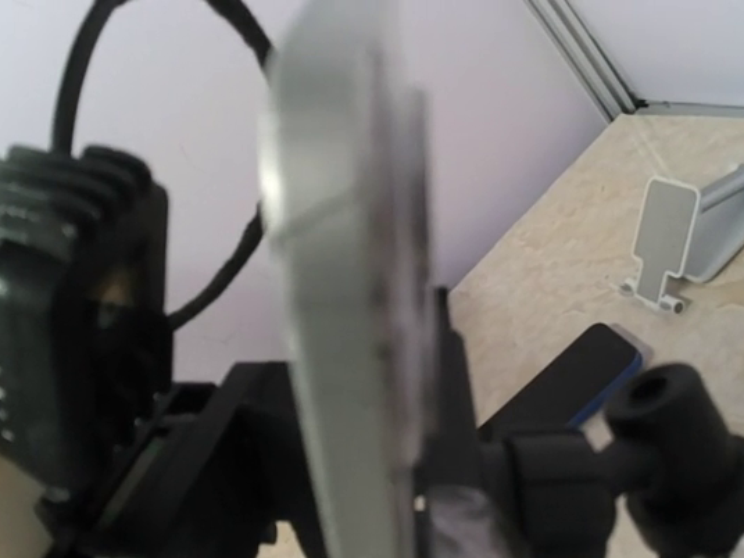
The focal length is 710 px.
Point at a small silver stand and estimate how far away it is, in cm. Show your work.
Pixel: (725, 225)
Endpoints: (622, 292), (743, 165)
Size in the image = sqrt((743 - 622)^2 + (292 - 165)^2) = 175 px
True size ≈ 14.1 cm
Distance = focal length * true size / size in the image = 710 * 14.1 / 175 = 57.2 cm
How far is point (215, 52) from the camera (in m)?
0.654
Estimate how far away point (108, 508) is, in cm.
14.9
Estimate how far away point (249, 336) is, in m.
0.746
